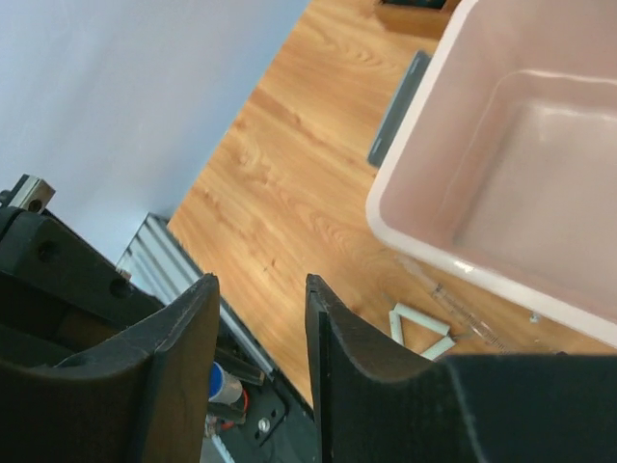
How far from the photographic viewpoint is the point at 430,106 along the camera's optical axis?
0.33 metres

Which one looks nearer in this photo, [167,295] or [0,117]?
[0,117]

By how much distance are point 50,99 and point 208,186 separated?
0.24m

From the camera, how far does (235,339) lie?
1.781 feet

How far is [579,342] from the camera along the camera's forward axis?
359 mm

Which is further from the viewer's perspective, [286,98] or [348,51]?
[286,98]

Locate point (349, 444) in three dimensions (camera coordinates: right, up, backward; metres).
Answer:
(0.006, -0.032, -0.062)

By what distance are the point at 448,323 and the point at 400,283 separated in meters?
0.06

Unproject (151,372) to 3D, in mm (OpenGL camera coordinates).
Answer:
(-26, -24, -68)

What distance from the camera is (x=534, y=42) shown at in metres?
0.34

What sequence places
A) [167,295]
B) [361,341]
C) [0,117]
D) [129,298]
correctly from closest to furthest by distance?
[361,341] < [129,298] < [0,117] < [167,295]

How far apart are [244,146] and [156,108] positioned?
0.464ft

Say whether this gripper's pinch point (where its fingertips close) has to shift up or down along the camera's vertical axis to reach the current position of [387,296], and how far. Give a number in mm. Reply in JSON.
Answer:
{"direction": "down", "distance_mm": 51}

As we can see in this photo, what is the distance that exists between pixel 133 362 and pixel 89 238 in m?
0.67

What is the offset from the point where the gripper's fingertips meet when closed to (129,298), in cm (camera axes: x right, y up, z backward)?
(-5.5, -0.8, -1.3)

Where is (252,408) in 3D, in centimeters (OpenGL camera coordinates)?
(-6.9, -21.5, -50.0)

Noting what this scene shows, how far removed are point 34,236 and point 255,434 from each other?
434mm

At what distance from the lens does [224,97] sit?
2.182 ft

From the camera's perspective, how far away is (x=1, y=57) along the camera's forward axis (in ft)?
1.45

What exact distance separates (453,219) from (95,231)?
54.2cm

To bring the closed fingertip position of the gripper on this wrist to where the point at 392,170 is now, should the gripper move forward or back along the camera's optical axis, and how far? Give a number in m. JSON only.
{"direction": "forward", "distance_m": 0.171}

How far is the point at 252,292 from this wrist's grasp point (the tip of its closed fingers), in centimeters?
40.8

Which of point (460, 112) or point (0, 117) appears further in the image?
point (0, 117)

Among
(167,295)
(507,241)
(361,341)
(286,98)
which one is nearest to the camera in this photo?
(361,341)

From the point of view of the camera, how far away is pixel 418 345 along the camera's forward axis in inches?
16.72

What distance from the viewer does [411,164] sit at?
0.33 m

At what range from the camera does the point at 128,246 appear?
0.71m
